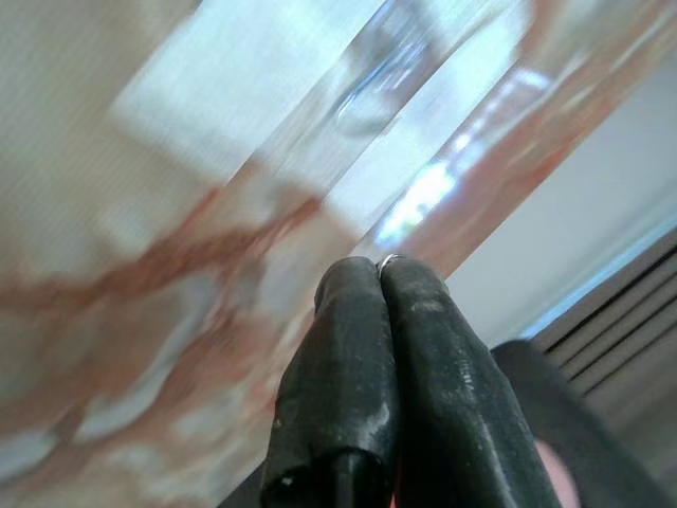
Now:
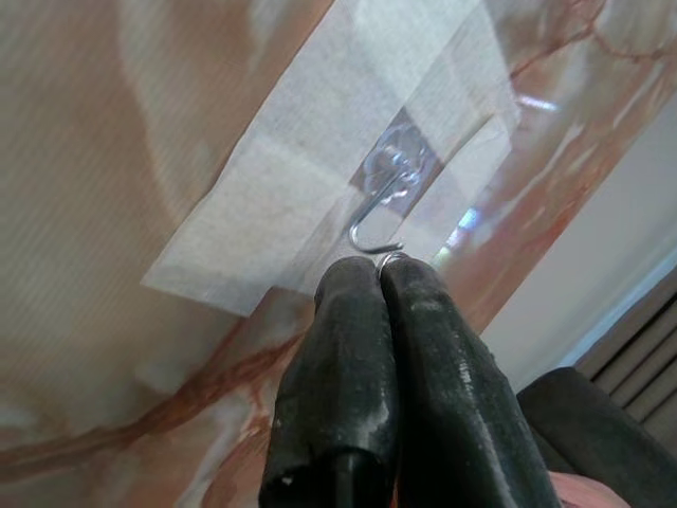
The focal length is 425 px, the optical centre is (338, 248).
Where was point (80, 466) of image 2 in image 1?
[34, 317]
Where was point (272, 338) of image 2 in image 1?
[246, 218]
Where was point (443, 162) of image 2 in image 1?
[443, 55]
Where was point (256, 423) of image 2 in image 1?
[222, 314]
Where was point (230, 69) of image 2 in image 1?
out of view
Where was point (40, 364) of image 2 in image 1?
out of view
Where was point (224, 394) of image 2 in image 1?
[192, 272]
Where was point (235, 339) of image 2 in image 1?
[208, 209]
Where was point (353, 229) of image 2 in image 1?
[340, 111]
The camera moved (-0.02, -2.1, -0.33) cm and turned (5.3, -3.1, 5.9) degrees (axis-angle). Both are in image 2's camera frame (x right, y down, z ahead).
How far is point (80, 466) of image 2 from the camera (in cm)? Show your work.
In image 1: (34, 317)
Lens distortion: small
Without the rotation = (34, 317) rotated by (-5.3, 3.1, -5.9) degrees = (72, 384)
Shift in y = 384 - 466 = -82 px
Pixels from centre = 384 - 248 = 136 px
Depth = (focal length * move down - pixels from centre * move ahead) / shift = (425 * (-2.1) - 136 * (-0.33)) / (-82) = (-892.5 - (-44.88)) / (-82) = -847.62 / (-82) = 10.3 cm
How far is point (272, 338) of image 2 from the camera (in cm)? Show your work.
In image 1: (246, 218)
Lens distortion: small
Without the rotation = (246, 218) rotated by (-5.3, 3.1, -5.9) degrees = (269, 266)
Shift in y = 266 - 338 = -72 px
Pixels from centre = 266 - 248 = 18 px
Depth = (focal length * move down - pixels from centre * move ahead) / shift = (425 * (-2.1) - 18 * (-0.33)) / (-72) = (-892.5 - (-5.94)) / (-72) = -886.56 / (-72) = 12.3 cm
